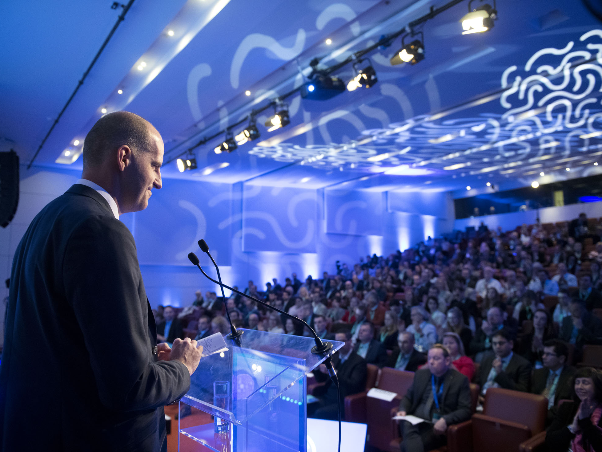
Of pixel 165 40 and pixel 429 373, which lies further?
pixel 165 40

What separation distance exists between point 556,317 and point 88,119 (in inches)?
280

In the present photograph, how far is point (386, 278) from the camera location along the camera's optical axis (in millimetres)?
9829

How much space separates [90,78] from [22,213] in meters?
5.66

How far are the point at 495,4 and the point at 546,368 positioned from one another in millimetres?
3243

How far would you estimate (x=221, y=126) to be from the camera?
24.1 ft

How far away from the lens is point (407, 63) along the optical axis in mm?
5000

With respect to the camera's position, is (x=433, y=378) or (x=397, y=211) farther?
(x=397, y=211)

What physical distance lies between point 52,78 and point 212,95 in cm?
193

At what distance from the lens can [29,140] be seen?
7.86 metres

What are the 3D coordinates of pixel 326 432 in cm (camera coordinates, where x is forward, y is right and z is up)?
(202, 11, -93)

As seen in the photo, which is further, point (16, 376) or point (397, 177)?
point (397, 177)

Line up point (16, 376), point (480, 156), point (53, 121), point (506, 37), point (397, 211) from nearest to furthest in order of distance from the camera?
point (16, 376) → point (506, 37) → point (53, 121) → point (480, 156) → point (397, 211)

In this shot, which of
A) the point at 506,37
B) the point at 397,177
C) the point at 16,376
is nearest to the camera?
the point at 16,376

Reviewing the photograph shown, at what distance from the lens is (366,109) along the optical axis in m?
6.76

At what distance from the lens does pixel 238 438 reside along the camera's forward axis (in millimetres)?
1309

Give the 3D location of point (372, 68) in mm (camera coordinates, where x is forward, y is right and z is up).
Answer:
(4983, 790, 1741)

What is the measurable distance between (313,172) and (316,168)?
17.4 inches

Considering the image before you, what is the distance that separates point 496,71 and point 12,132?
24.4ft

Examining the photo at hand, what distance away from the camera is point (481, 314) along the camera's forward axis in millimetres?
6399

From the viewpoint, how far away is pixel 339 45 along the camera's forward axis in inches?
193

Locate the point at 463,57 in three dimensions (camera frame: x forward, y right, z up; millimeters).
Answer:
(5254, 1897, 1960)

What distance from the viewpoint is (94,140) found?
3.50 feet
